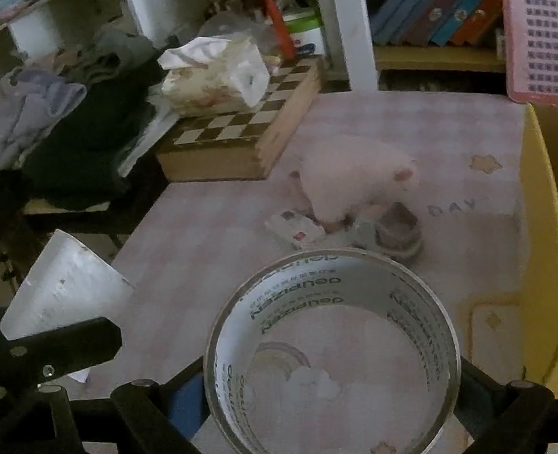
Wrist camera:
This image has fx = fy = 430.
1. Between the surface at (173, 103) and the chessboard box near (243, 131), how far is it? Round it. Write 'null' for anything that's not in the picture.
About 12 centimeters.
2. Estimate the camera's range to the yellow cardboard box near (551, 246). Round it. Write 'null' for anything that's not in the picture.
About 20 centimeters.
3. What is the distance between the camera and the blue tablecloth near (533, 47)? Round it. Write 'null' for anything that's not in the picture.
null
